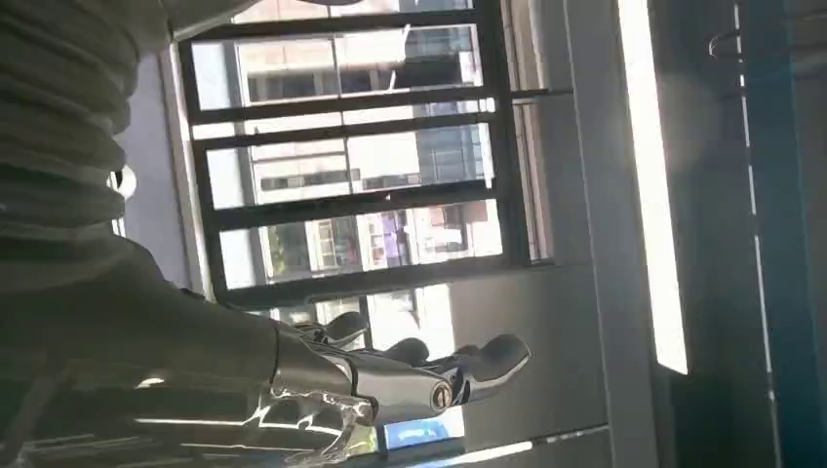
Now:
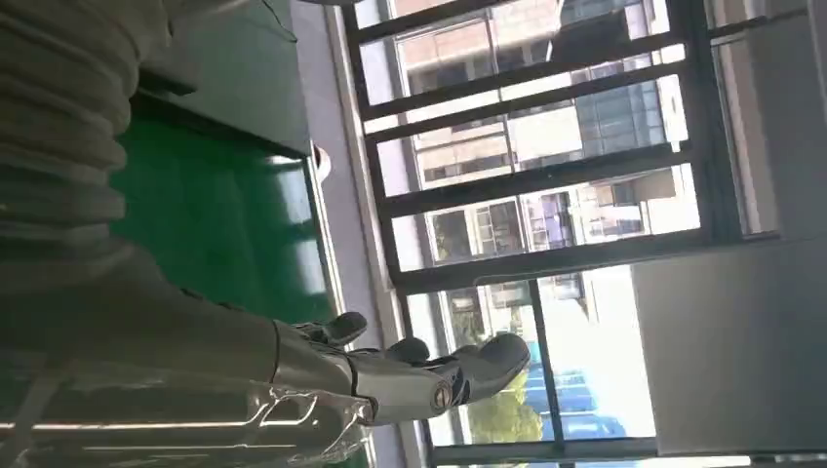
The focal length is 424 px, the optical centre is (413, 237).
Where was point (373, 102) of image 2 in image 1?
[204, 107]
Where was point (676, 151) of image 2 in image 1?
[488, 187]
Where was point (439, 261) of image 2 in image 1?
[273, 277]
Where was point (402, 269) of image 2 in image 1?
[229, 286]
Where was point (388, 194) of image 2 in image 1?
[217, 206]
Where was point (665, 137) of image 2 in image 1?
[484, 172]
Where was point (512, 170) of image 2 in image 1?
[350, 190]
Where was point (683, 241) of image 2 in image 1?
[488, 264]
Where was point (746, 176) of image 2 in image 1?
[536, 213]
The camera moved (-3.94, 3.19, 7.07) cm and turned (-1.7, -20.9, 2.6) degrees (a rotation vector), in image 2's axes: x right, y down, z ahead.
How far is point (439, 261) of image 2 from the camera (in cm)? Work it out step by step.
Same point in image 1: (273, 277)
Lens distortion: small
Corrected for the turn = (273, 277) rotated by (1.7, 20.9, -2.6) degrees = (434, 265)
Disparity in x = 434 − 439 = -5 px, too small to triangulate
Depth by eye ≈ 264.0 cm
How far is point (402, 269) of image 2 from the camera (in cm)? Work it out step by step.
Same point in image 1: (229, 286)
Lens distortion: small
Corrected for the turn = (229, 286) rotated by (1.7, 20.9, -2.6) degrees = (396, 274)
Disparity in x = 396 − 402 = -6 px, too small to triangulate
Depth by eye ≈ 269.6 cm
